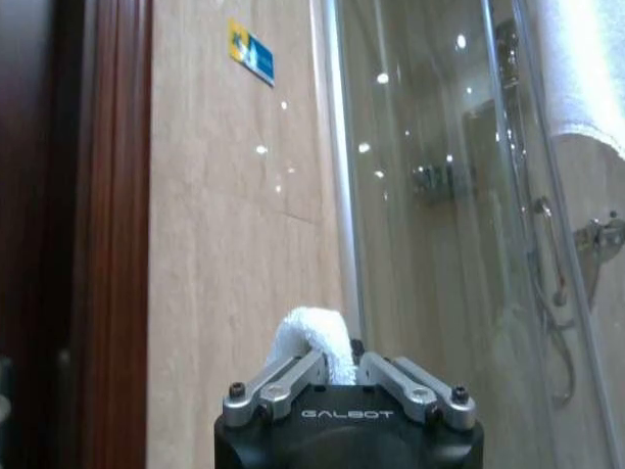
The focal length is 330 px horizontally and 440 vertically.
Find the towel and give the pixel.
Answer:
[316,336]

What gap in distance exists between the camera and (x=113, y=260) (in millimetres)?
399

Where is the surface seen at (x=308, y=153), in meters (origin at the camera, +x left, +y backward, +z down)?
(0.007, -0.790, -0.142)

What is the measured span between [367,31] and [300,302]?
0.683 m

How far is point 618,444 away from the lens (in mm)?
545

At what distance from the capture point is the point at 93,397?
360 millimetres

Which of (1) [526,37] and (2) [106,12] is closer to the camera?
(2) [106,12]

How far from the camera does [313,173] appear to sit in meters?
0.788

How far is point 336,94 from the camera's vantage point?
0.927 metres

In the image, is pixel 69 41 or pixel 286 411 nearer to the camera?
pixel 286 411

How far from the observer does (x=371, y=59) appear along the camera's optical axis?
3.216ft

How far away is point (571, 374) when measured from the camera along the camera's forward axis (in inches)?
22.64

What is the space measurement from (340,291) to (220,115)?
396 millimetres

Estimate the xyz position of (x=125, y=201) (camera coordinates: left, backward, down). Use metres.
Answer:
(0.232, -0.420, -0.030)

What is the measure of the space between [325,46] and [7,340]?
0.839 metres

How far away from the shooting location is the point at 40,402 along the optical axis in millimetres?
392

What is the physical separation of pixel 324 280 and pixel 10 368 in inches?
20.36

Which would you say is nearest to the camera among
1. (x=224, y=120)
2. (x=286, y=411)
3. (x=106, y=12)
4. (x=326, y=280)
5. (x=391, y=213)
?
(x=286, y=411)
